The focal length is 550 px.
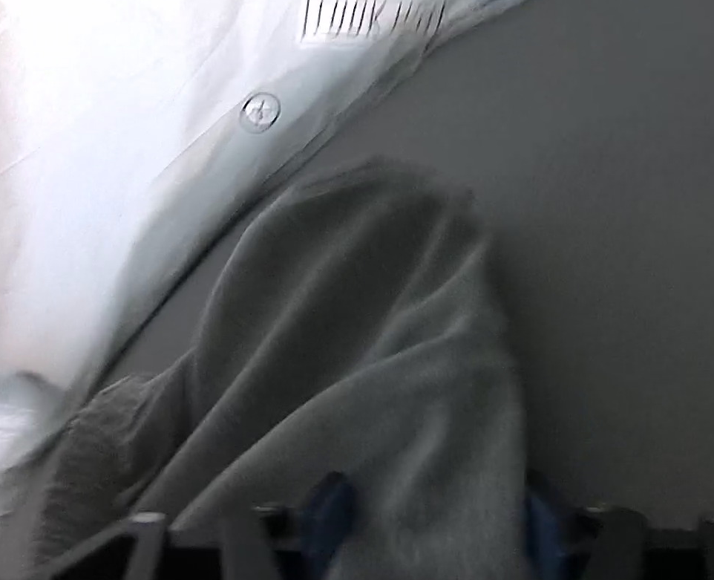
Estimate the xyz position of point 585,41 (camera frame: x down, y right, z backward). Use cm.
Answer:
(-13.3, 11.3, -25.3)

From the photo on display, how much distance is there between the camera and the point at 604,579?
0.207 feet

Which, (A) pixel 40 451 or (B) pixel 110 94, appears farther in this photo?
(A) pixel 40 451

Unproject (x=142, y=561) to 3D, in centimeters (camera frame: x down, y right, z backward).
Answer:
(4.0, -3.4, -7.4)

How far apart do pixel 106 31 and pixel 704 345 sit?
16.05 inches

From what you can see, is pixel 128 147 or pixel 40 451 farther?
pixel 40 451

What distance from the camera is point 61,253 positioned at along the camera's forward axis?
452 mm

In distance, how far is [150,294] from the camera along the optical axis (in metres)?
0.51

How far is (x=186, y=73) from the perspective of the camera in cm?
38.7

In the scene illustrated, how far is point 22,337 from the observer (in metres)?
0.50

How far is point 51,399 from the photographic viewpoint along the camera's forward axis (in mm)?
572

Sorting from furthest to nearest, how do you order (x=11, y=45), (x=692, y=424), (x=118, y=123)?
(x=118, y=123)
(x=11, y=45)
(x=692, y=424)

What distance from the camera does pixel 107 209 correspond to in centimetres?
44.0

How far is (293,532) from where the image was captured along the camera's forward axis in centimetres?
9.4

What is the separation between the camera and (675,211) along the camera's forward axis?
15.8 cm

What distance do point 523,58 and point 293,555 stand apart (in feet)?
0.94

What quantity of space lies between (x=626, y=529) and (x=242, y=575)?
0.200ft

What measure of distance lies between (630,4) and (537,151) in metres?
0.12

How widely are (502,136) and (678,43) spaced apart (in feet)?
0.32

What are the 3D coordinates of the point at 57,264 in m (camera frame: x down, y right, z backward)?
(-0.030, -0.276, -0.459)

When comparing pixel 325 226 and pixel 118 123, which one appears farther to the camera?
pixel 118 123

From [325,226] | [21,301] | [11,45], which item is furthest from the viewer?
[21,301]

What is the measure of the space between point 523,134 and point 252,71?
245 mm
